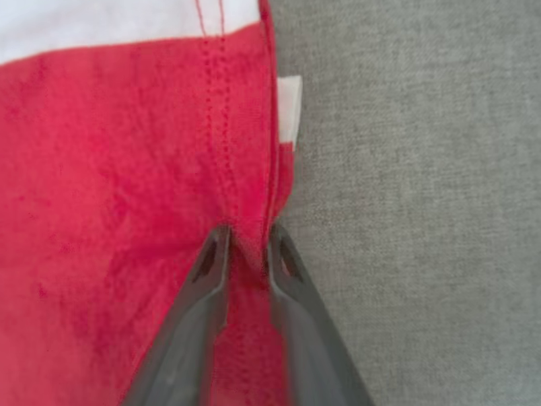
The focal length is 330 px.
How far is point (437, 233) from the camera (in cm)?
9.5
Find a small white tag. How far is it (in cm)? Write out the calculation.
Location: (288, 83)
Edge pixels: (289, 76), (289, 142)
Size in the image = 142 − 76 = 66 px
Actual size ≈ 1.9 cm
Distance from the camera = focal length × actual size / size in the image = 330 × 1.9 / 66 = 9.5 cm
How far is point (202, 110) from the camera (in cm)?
9.3
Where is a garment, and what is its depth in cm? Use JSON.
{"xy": [54, 106], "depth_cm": 9.8}
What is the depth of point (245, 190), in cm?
9.2
